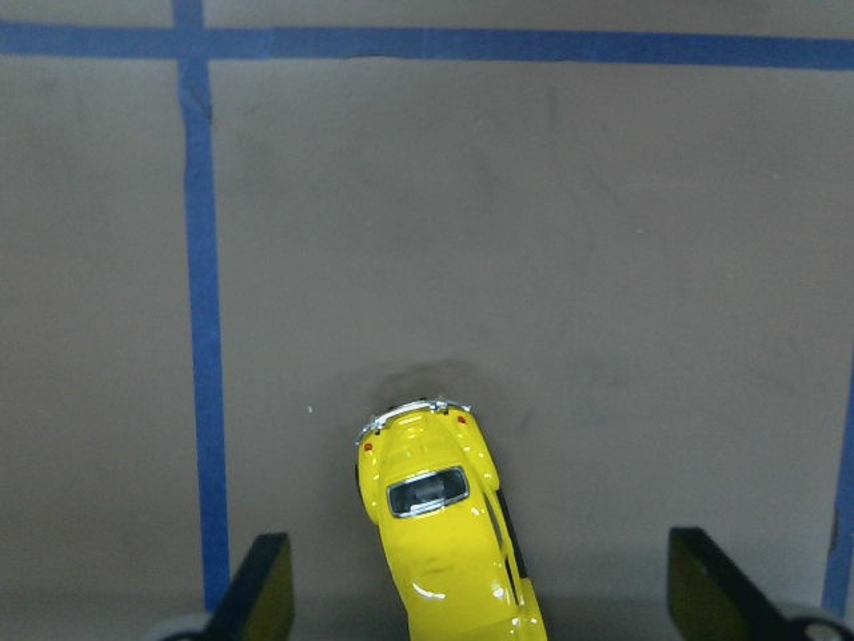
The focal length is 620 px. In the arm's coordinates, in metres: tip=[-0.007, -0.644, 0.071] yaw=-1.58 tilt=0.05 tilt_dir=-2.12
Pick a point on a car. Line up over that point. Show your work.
Car: pixel (429, 481)
Going straight down, the gripper lands at: (463, 491)
Gap right in the picture ≈ -0.011 m
Gap up in the picture ≈ 0.003 m
Picture right, in the arm's axes = (cos(yaw), sin(yaw)) = (cos(-1.58), sin(-1.58)) = (-0.009, -1.000)
Picture up, in the arm's axes = (-sin(yaw), cos(yaw)) = (1.000, -0.009)
Move = gap right * picture right + gap up * picture up = -0.011 * (-0.009, -1.000) + 0.003 * (1.000, -0.009) = (0.003, 0.011) m
Target = tip + move = (-0.007, -0.644) + (0.003, 0.011) = (-0.004, -0.633) m
Length of the move = sqrt(0.003^2 + 0.011^2) = 0.011 m
Lined up to begin with (within 0.02 m)? 0.011 < 0.02, so yes
